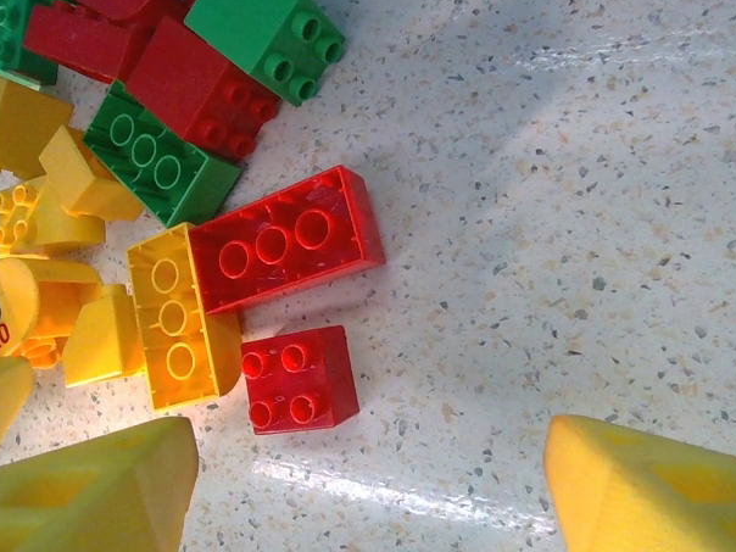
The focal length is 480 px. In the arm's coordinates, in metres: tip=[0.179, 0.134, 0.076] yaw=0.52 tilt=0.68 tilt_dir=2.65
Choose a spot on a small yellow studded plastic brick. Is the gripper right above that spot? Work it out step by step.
Small yellow studded plastic brick: at (88, 189)
Spot straight below the gripper: (449, 390)
Gap right in the image ≈ -0.132 m
Gap up in the image ≈ 0.074 m
Image right, in the arm's axes = (cos(yaw), sin(yaw)) = (cos(0.52), sin(0.52)) = (0.868, 0.497)
Image up, in the arm's axes = (-sin(yaw), cos(yaw)) = (-0.497, 0.868)
Move = gap right × image right + gap up × image up = -0.132 × (0.868, 0.497) + 0.074 × (-0.497, 0.868) = (-0.151, -0.001) m
New position = tip + move = (0.179, 0.134) + (-0.151, -0.001) = (0.028, 0.133) m
Length of the move = √((-0.151)² + (-0.001)²) = 0.151 m
Lined up (within 0.02 m)? 0.151 ≥ 0.02, so no
